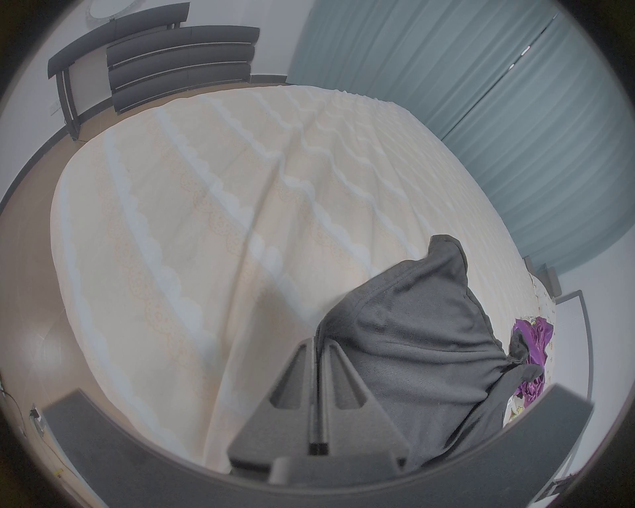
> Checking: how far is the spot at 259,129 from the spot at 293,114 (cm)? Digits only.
8.4
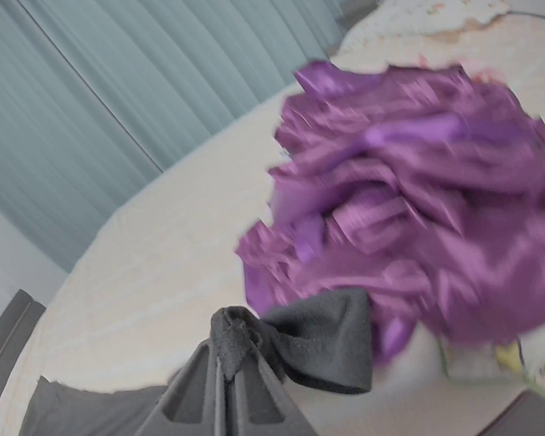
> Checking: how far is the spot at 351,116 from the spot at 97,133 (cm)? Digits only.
158.9
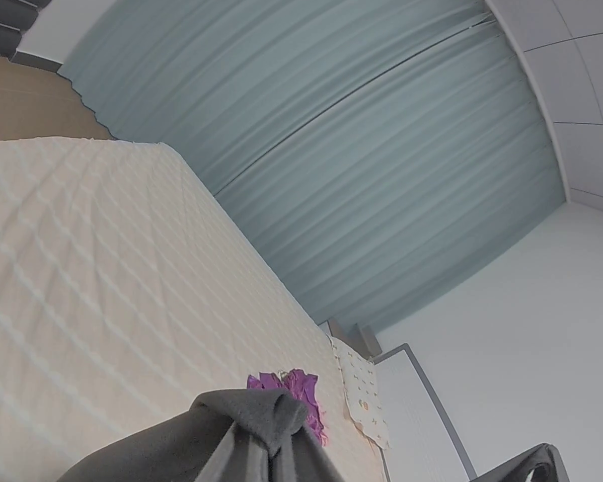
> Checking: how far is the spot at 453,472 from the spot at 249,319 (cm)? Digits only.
127.0
